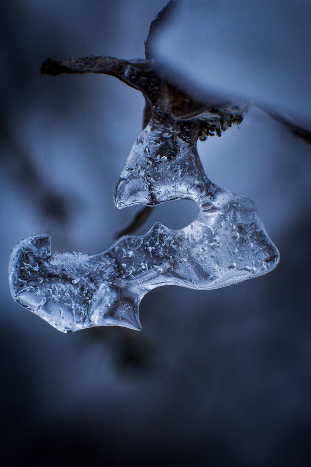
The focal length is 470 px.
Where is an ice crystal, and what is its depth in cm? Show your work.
Position in the image: (162, 247)
Opposite edges: (76, 329), (227, 103)
Span in the image = √((227 − 76)² + (329 − 103)²) = 272 px
True span ≈ 4.5 cm
Distance from the camera = focal length × true span / span in the image = 470 × 4.5 / 272 = 7.8 cm
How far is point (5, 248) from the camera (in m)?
0.107
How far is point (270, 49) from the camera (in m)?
0.066
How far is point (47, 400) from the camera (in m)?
0.117
